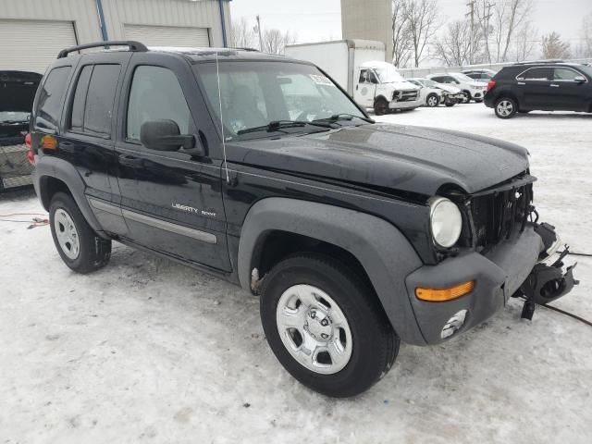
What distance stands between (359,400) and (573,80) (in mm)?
14463

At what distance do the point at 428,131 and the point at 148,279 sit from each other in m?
2.70

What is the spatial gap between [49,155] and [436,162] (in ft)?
11.5

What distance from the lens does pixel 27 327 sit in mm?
3449

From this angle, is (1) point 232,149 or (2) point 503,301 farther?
(1) point 232,149

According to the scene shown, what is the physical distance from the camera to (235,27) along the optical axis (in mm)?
76688

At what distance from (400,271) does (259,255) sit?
918mm

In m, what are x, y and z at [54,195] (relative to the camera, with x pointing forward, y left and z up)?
(4.44, 2.29, 0.25)

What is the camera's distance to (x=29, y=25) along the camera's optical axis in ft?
43.3

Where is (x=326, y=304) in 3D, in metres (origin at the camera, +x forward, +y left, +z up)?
(2.52, -0.17, -0.44)

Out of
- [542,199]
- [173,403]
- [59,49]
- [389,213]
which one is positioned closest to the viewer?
[389,213]

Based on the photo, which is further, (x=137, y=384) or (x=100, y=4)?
(x=100, y=4)

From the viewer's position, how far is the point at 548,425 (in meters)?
2.33

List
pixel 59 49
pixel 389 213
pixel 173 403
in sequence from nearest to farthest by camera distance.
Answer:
pixel 389 213, pixel 173 403, pixel 59 49

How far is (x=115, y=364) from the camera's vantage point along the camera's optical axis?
2.96m

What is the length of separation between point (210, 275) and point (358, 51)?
18.4m

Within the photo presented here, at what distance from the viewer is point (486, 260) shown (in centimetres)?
227

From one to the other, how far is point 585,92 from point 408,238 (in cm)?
1439

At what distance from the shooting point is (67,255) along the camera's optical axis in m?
4.46

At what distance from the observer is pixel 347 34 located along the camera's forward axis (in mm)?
49688

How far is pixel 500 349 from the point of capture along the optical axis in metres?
2.98

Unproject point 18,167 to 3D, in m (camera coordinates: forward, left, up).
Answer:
(6.92, 4.11, 0.80)

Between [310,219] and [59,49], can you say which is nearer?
[310,219]
